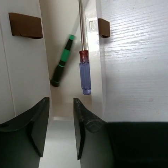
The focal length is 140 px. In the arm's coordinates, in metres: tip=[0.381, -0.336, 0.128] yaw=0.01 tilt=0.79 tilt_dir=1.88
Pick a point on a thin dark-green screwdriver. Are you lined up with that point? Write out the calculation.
Thin dark-green screwdriver: pixel (62, 62)
Where the gripper would land if lowered straight down: (80, 86)
Error right in the picture ≈ -0.032 m
Error up in the picture ≈ 0.043 m
Picture right, in the arm's axes = (cos(yaw), sin(yaw)) = (cos(0.01), sin(0.01)) = (1.000, 0.010)
Picture up, in the arm's axes = (-sin(yaw), cos(yaw)) = (-0.010, 1.000)
Move = error right × picture right + error up × picture up = -0.032 × (1.000, 0.010) + 0.043 × (-0.010, 1.000) = (-0.032, 0.043) m
New position = tip + move = (0.381, -0.336) + (-0.032, 0.043) = (0.349, -0.293) m
Distance to move = √((-0.032)² + 0.043²) = 0.054 m
Lined up (within 0.02 m)? 0.054 ≥ 0.02, so no
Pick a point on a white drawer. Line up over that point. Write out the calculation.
White drawer: pixel (62, 42)
Where the gripper would land if lowered straight down: (80, 86)
Error right in the picture ≈ -0.033 m
Error up in the picture ≈ 0.080 m
Picture right, in the arm's axes = (cos(yaw), sin(yaw)) = (cos(0.01), sin(0.01)) = (1.000, 0.010)
Picture up, in the arm's axes = (-sin(yaw), cos(yaw)) = (-0.010, 1.000)
Move = error right × picture right + error up × picture up = -0.033 × (1.000, 0.010) + 0.080 × (-0.010, 1.000) = (-0.034, 0.080) m
New position = tip + move = (0.381, -0.336) + (-0.034, 0.080) = (0.347, -0.256) m
Distance to move = √((-0.034)² + 0.080²) = 0.087 m
Already lined up (within 0.02 m)? 0.087 ≥ 0.02, so no
